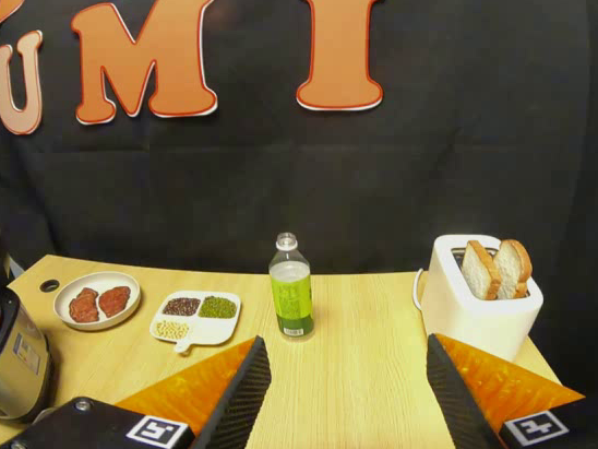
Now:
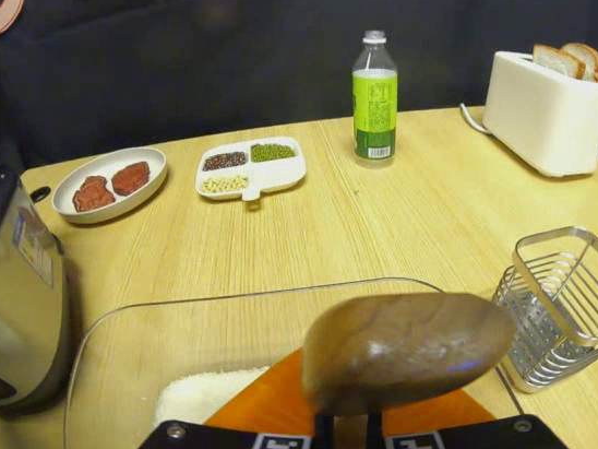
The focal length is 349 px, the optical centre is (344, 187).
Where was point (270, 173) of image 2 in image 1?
[206, 329]
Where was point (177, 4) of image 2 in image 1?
[158, 153]
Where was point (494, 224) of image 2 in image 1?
[356, 415]
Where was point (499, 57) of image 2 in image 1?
[436, 247]
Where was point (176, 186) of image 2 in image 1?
[143, 316]
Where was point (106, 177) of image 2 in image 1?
[97, 292]
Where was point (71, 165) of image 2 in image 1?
[78, 269]
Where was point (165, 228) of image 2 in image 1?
[123, 349]
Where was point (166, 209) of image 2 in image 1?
[129, 334]
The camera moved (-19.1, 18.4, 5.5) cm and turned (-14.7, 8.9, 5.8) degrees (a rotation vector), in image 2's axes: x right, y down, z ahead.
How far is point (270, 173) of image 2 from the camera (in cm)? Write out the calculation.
Same point in image 1: (206, 329)
Lens distortion: too large to triangulate
Estimated depth ≈ 47.1 cm
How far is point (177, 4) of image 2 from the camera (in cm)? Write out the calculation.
Same point in image 1: (158, 153)
Lens distortion: too large to triangulate
Estimated depth ≈ 49.7 cm
